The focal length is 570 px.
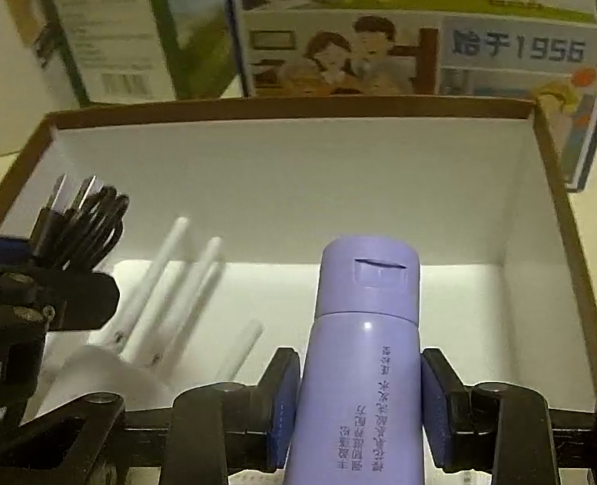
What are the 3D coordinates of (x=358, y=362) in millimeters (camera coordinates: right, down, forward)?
(13, 26, 124)

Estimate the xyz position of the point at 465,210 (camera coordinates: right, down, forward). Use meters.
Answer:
(0.086, -0.016, 0.289)

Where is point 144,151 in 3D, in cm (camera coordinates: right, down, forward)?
(-7.8, -4.6, 28.3)

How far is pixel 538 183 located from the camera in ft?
0.744

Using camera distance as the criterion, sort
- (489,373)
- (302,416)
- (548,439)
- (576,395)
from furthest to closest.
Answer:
(489,373), (576,395), (302,416), (548,439)

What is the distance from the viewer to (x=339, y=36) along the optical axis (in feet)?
0.985

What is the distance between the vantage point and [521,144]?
251mm

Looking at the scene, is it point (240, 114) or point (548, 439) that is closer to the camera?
point (548, 439)

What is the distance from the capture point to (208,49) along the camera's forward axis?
1.417ft

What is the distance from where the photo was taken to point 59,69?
0.436m

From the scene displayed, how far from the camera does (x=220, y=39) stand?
0.445m

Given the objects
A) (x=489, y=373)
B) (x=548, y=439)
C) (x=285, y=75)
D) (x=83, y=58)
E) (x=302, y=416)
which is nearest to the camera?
(x=548, y=439)

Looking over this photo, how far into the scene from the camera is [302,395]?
12.5cm

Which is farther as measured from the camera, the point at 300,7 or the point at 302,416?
the point at 300,7

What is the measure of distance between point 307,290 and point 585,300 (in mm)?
178

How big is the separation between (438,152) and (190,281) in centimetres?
16.2

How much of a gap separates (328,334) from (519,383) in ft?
0.570

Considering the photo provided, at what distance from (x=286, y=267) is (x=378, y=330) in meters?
0.210

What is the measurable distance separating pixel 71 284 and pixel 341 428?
9.2 cm

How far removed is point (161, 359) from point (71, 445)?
0.238 meters

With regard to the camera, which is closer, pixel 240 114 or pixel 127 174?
pixel 240 114

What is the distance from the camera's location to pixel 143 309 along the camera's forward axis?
33.1cm

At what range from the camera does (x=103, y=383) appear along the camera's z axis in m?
0.244
